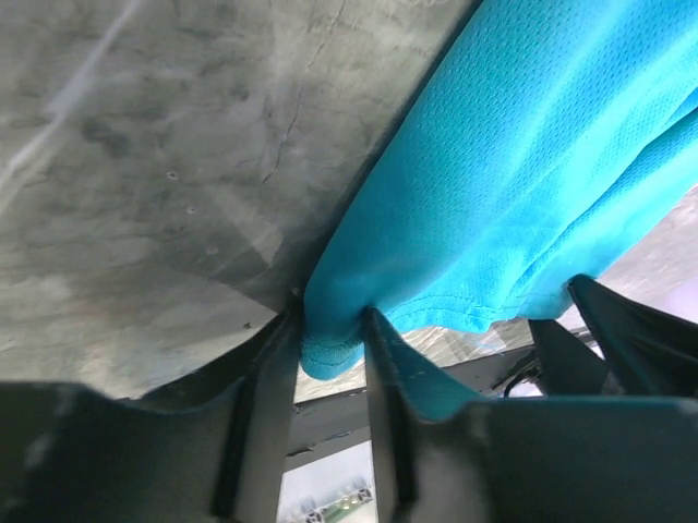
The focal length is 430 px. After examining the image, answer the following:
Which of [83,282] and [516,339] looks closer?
[83,282]

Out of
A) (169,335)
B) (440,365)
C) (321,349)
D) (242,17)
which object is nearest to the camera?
(242,17)

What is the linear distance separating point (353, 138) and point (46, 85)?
0.193ft

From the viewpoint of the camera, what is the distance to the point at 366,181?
0.363 feet

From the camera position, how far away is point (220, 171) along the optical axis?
89mm

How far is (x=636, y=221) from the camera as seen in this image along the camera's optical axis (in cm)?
21.5

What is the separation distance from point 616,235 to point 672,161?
6.4cm

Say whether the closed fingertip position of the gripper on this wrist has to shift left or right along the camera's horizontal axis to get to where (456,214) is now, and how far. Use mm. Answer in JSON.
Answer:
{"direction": "right", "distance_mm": 35}

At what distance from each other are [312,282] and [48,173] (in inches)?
2.96

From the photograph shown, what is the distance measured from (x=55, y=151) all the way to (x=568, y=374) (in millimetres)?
289

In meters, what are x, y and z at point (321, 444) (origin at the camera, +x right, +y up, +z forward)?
(-0.019, -0.130, 0.308)

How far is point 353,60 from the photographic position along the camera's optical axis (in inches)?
3.25

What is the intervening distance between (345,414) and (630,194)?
0.21 meters

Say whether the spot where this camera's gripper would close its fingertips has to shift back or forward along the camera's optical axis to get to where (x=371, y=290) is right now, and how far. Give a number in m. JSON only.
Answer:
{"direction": "back", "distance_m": 0.018}

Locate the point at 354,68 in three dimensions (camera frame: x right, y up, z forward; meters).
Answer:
(0.002, 0.039, 0.084)

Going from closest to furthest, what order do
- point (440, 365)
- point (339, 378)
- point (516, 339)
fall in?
point (339, 378)
point (440, 365)
point (516, 339)

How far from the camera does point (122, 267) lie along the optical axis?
0.10 m

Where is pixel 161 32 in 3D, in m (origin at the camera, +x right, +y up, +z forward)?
(-0.028, 0.035, 0.064)

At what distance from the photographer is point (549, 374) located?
26.6 centimetres

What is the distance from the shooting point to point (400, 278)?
130 millimetres

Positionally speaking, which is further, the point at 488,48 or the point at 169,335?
the point at 169,335

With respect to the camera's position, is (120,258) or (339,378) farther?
(339,378)

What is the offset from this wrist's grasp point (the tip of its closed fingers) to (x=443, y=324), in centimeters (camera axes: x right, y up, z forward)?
(4.9, -1.0, 4.5)

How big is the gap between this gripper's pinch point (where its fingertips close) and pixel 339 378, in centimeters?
9.3

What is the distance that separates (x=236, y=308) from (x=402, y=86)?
81 millimetres

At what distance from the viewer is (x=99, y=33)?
0.06 metres

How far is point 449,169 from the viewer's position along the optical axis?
10.5 centimetres
